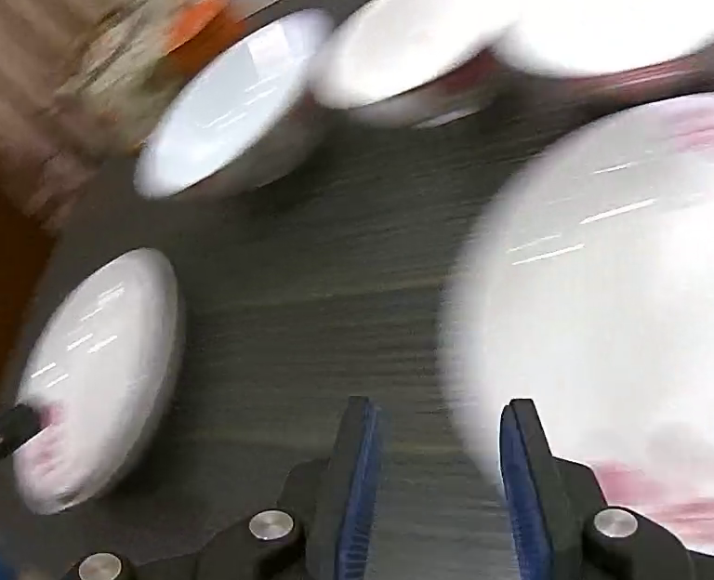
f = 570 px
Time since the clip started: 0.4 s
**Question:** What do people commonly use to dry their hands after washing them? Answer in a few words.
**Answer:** A towel

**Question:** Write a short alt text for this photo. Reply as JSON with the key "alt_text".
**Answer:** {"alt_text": "Blurry view past two dark gripper fingers of white dishes, some with pink markings, on a dark tabletop"}

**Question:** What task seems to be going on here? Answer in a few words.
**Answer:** Handling or arranging dishes

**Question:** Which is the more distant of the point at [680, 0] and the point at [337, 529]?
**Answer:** point at [680, 0]

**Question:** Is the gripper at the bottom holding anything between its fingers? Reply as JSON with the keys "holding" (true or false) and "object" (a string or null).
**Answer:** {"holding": false, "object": null}

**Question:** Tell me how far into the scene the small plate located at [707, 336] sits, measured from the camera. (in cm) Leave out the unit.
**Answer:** 17.2

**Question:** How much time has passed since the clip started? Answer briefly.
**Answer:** 0.4 s

